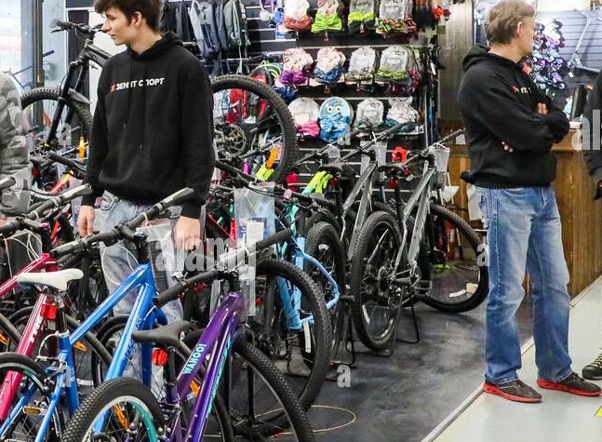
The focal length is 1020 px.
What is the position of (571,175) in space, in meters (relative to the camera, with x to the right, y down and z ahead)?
(1.84, -0.30, 7.23)

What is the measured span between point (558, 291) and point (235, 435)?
6.05ft

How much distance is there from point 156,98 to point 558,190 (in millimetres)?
4254

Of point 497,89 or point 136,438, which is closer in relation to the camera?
point 136,438

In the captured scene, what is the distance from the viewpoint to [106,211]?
3.73 metres

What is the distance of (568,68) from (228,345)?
10.8 meters

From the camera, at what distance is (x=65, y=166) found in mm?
5514

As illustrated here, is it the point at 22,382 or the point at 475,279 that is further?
the point at 475,279

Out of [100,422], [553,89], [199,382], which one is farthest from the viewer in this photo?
[553,89]

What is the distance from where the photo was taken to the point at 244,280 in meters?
3.26

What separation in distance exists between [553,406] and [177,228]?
2.22 metres

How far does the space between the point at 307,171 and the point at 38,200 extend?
210cm

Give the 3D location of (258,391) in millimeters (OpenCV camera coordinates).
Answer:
(-143, 574, 3415)

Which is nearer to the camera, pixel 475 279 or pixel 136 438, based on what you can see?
pixel 136 438

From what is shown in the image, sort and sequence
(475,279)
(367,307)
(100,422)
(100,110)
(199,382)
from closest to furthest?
(100,422) < (199,382) < (100,110) < (367,307) < (475,279)

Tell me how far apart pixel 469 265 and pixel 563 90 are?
19.0 feet

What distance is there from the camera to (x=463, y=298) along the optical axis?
686cm

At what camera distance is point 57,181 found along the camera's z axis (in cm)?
579

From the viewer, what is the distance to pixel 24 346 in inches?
111

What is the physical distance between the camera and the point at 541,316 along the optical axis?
4.85m

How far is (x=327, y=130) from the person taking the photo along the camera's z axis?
8554 mm

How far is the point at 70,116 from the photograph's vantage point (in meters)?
6.24

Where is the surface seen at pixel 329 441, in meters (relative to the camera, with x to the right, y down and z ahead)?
(0.12, 0.92, 4.22)
